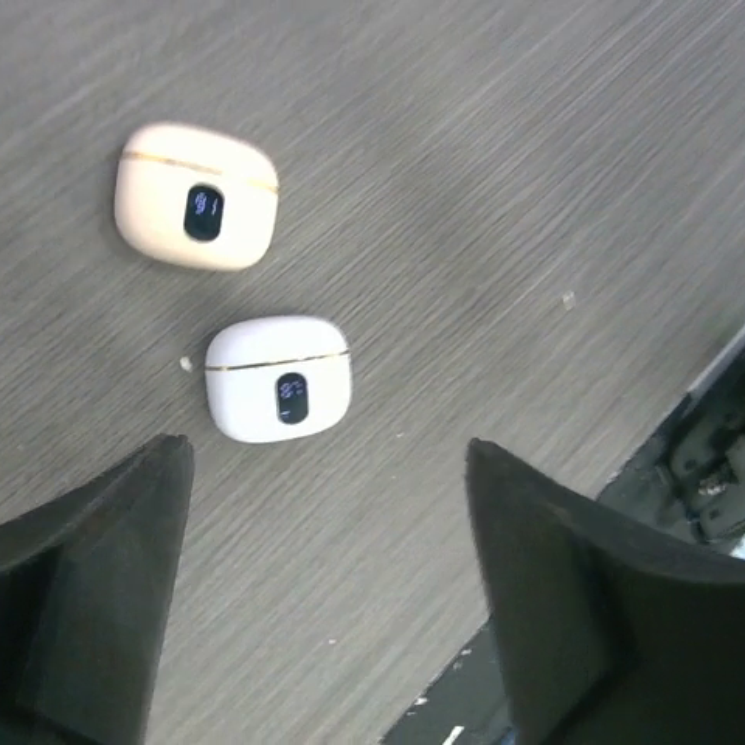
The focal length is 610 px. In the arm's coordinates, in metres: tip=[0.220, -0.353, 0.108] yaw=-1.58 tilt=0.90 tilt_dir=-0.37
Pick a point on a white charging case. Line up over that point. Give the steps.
White charging case: pixel (280, 381)
Where the gripper would land: (249, 418)
Error right in the picture ≈ 0.011 m
Error up in the picture ≈ 0.012 m
Picture right, in the arm's axes = (cos(yaw), sin(yaw)) = (cos(-1.58), sin(-1.58)) = (-0.009, -1.000)
Picture up, in the arm's axes = (-sin(yaw), cos(yaw)) = (1.000, -0.009)
Move = error right × picture right + error up × picture up = 0.011 × (-0.009, -1.000) + 0.012 × (1.000, -0.009) = (0.012, -0.011) m
New position = tip + move = (0.220, -0.353) + (0.012, -0.011) = (0.232, -0.364) m
Distance to move = √(0.012² + (-0.011)²) = 0.016 m
Lined up before moving (within 0.02 m)? 0.016 < 0.02, so yes
